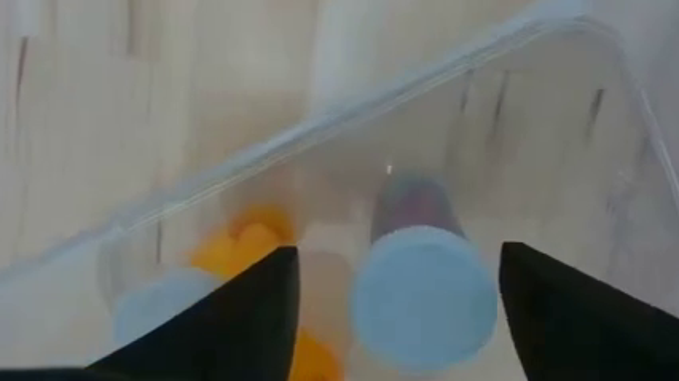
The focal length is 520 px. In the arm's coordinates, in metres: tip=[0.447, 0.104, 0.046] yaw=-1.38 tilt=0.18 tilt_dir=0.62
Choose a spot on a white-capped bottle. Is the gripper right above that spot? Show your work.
White-capped bottle: pixel (423, 295)
Spot straight below the gripper: (396, 267)
Offset right in the picture ~ 0.004 m
Offset up in the picture ~ 0.004 m
Picture right, in the arm's axes = (cos(yaw), sin(yaw)) = (cos(-1.38), sin(-1.38)) = (0.190, -0.982)
Picture up, in the arm's axes = (-sin(yaw), cos(yaw)) = (0.982, 0.190)
Move = offset right * picture right + offset up * picture up = 0.004 * (0.190, -0.982) + 0.004 * (0.982, 0.190) = (0.005, -0.003) m
Target = tip + move = (0.447, 0.104) + (0.005, -0.003) = (0.452, 0.101) m
Length of the move = sqrt(0.005**2 + (-0.003)**2) = 0.006 m
Lined up (within 0.02 m)? 0.006 < 0.02, so yes
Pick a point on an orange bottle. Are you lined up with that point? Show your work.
Orange bottle: pixel (252, 243)
Spot straight below the gripper: (396, 267)
Offset right in the picture ~ -0.041 m
Offset up in the picture ~ -0.006 m (measured parallel to the ground, though from here the point appears above the landing spot)
Picture right, in the arm's axes = (cos(yaw), sin(yaw)) = (cos(-1.38), sin(-1.38)) = (0.190, -0.982)
Picture up, in the arm's axes = (-sin(yaw), cos(yaw)) = (0.982, 0.190)
Move = offset right * picture right + offset up * picture up = -0.041 * (0.190, -0.982) + (-0.006) * (0.982, 0.190) = (-0.014, 0.039) m
Target = tip + move = (0.447, 0.104) + (-0.014, 0.039) = (0.433, 0.143) m
Length of the move = sqrt((-0.014)**2 + 0.039**2) = 0.041 m
Lined up (within 0.02 m)? 0.041 >= 0.02, so no
